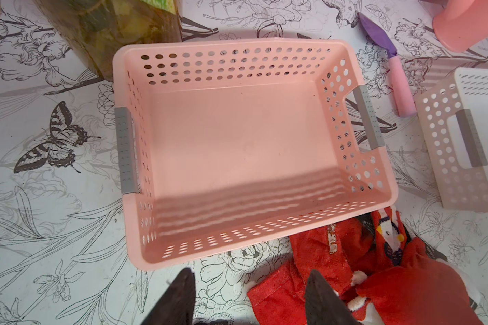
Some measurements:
Within 0.036 m, is the end effector aimed at the pink basket at (245, 166)? Answer: Nope.
What is the distance between the camera and the pink basket at (245, 166)? (in meters) Answer: 0.318 m.
